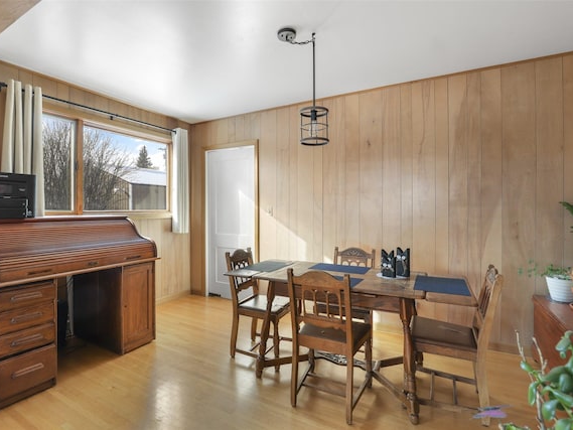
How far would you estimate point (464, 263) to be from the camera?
305 centimetres

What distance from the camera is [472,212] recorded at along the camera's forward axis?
3.01 metres

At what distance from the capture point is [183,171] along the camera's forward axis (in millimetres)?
4353

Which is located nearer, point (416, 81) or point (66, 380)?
point (66, 380)

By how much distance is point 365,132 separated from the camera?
11.3 feet

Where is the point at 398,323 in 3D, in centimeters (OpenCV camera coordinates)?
(118, 116, 331)

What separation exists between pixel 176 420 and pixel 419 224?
107 inches

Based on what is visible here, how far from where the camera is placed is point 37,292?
7.01 ft

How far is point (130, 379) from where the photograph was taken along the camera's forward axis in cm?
234

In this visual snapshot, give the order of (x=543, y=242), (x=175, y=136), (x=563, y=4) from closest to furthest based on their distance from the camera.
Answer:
(x=563, y=4) → (x=543, y=242) → (x=175, y=136)

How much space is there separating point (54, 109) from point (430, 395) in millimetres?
4115

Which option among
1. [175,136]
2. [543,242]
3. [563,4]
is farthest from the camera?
[175,136]

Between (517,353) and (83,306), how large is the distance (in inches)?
162

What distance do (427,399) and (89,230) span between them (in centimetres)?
298

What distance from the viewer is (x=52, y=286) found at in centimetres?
223

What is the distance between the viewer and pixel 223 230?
4.48m

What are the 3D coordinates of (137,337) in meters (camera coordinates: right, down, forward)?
(-1.39, 1.15, 2.83)

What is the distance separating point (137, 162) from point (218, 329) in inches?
93.6

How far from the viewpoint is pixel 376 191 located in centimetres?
341

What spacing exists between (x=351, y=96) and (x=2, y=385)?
12.8ft

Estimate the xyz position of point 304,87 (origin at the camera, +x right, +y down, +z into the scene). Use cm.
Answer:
(19, -138, 332)

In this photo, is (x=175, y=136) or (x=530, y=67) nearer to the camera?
(x=530, y=67)
